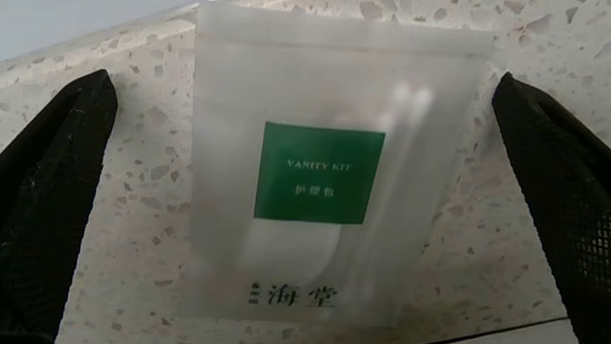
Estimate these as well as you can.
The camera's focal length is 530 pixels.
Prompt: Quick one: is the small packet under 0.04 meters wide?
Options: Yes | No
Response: No

